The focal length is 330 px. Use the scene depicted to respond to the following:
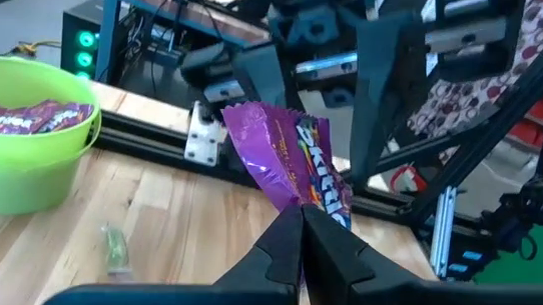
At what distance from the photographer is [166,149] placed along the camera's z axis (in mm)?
503

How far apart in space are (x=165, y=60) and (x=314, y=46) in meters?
2.461

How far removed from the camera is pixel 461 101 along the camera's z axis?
2777 mm

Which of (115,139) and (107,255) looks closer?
(107,255)

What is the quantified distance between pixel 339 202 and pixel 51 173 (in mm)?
309

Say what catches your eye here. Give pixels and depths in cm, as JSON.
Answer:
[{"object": "packet", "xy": [297, 169], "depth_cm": 12.3}]

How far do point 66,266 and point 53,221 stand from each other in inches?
2.41

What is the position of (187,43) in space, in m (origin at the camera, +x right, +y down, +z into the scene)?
(-0.642, -0.836, 2.514)

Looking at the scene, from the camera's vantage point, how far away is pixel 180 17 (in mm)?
1384

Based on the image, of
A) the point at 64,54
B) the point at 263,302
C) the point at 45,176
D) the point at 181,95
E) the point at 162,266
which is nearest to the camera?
the point at 263,302

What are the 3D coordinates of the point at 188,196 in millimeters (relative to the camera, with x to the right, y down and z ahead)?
(-118, 63, 461)

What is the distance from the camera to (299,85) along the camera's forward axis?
20.5cm

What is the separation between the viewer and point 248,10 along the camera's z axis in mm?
1561

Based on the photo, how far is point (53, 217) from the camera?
35.5 cm

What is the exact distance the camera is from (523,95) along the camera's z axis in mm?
467

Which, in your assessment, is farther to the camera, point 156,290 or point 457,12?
point 457,12

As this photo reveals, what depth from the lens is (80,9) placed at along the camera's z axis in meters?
1.799

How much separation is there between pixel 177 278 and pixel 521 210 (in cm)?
67.7
